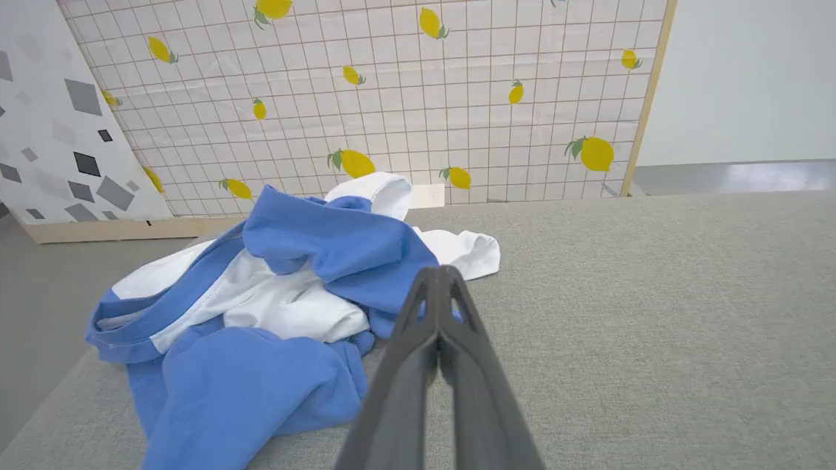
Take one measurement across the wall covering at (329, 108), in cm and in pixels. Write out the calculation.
Actual size ~ 122.3 cm
Opposite edges: (112, 108), (641, 108)
Size in the image = 641 - 112 = 529 px
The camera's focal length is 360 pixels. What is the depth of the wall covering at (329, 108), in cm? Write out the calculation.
Depth = focal length * actual size / size in the image = 360 * 122.3 / 529 = 83.2 cm
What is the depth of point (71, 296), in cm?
94.5
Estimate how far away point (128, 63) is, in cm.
76.7
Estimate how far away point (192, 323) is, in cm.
24.8
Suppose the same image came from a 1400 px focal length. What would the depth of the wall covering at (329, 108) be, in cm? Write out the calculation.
Depth = focal length * actual size / size in the image = 1400 * 122.3 / 529 = 323.7 cm
